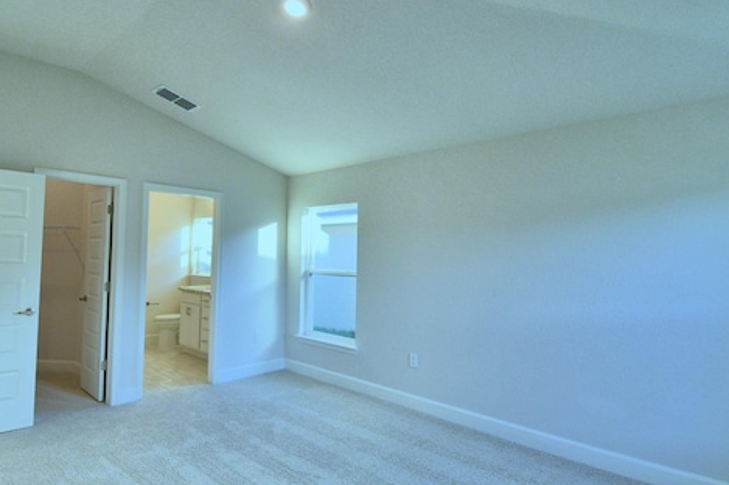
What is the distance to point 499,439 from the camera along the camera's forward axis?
3.67 meters

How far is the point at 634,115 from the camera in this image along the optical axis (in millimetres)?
3164

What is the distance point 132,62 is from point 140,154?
95 cm

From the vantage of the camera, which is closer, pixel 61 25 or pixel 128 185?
pixel 61 25

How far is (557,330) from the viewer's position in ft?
11.4

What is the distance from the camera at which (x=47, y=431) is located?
3.39 meters

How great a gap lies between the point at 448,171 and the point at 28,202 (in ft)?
11.2

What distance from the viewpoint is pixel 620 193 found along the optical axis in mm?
3211

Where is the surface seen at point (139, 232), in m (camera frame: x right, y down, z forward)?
(-2.13, -0.10, 4.24)

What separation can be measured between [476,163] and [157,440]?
10.7ft

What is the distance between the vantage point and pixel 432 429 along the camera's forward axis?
12.4 ft

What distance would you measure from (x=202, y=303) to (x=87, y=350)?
1.53m

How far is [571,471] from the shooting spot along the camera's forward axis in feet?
10.4

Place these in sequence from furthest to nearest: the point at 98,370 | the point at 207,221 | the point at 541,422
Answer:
1. the point at 207,221
2. the point at 98,370
3. the point at 541,422

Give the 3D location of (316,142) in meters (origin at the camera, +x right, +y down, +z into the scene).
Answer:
(-0.48, -0.97, 4.46)

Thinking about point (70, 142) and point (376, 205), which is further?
point (376, 205)

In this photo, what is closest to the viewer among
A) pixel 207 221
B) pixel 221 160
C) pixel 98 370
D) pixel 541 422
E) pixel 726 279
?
pixel 726 279

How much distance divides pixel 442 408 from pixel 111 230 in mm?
3355

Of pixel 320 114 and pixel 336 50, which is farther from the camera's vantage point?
pixel 320 114

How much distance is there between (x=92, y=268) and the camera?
4390 mm

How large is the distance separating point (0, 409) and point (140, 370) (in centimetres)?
112

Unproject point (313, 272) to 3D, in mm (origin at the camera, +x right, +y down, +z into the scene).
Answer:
(-610, 349, 5372)

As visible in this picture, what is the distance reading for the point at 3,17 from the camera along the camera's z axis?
2970 mm
